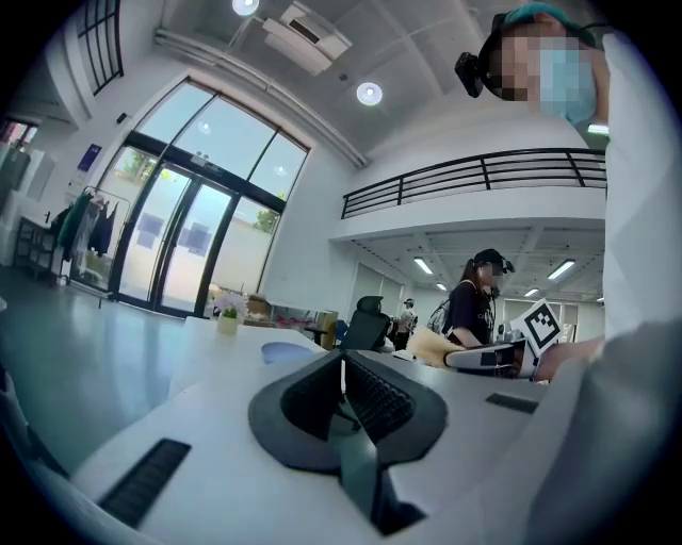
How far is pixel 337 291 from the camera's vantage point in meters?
3.951

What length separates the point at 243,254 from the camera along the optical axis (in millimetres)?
2740

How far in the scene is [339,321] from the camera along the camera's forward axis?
3.820m

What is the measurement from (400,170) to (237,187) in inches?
131.30

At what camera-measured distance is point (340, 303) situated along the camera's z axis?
4039 millimetres

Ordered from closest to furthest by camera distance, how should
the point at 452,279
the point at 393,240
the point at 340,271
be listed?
the point at 393,240, the point at 340,271, the point at 452,279

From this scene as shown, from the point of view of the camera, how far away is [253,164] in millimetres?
2678

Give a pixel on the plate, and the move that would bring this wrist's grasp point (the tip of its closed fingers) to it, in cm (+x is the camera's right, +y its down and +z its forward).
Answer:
(286,351), offset (-26.5, 32.4, 57.1)

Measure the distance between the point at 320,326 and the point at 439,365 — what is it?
3143 millimetres

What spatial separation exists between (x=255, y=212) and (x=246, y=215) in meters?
0.186

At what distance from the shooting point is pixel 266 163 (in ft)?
9.474

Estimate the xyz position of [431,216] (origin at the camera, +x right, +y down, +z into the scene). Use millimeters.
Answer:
(1317, -803, 2127)

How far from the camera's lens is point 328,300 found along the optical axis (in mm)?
3780

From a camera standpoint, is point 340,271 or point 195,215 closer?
point 195,215

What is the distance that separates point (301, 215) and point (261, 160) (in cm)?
150.3

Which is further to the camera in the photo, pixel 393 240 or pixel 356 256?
pixel 356 256

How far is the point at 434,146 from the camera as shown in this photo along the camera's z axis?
2.563m

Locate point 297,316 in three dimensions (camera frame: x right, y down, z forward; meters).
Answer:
(-0.809, 0.851, 2.867)
